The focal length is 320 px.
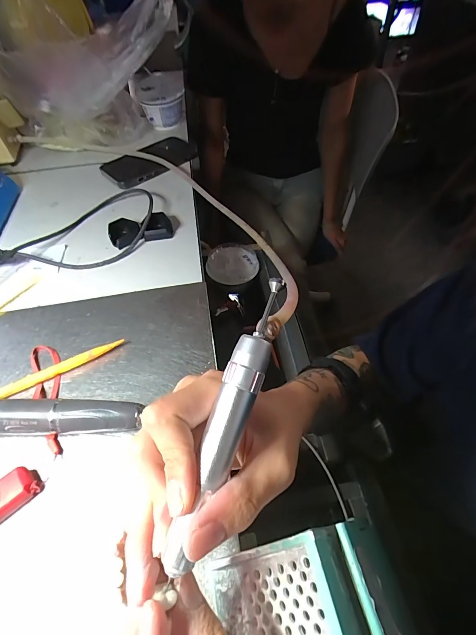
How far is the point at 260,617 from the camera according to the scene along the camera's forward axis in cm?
17.7

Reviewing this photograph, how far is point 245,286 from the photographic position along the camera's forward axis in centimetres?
50.8

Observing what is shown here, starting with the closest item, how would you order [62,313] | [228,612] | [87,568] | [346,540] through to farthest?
1. [346,540]
2. [228,612]
3. [87,568]
4. [62,313]

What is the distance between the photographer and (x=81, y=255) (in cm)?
41.1

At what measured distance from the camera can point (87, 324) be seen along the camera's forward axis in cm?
33.1

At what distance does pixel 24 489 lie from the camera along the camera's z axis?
0.23 meters

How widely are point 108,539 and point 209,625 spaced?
0.11 meters

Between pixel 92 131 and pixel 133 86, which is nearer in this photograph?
pixel 92 131

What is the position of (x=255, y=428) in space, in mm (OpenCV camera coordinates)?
(9, 60, 175)

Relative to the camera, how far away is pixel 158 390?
0.28 meters

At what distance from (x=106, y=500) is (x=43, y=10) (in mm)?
618

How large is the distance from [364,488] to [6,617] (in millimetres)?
301

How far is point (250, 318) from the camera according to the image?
0.50 m

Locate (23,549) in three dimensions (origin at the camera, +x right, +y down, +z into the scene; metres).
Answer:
(-0.145, 0.157, 0.218)

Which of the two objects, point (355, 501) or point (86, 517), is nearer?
point (86, 517)

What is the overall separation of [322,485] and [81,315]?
31.3 cm

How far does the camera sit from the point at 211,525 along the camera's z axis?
5.30 inches

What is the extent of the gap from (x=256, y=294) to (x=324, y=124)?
605 mm

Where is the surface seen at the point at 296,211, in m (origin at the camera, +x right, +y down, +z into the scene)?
(0.165, -0.301, 0.909)

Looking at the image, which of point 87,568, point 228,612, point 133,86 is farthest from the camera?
point 133,86

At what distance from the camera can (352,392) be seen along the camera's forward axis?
29.7cm

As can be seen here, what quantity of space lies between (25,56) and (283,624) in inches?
25.81
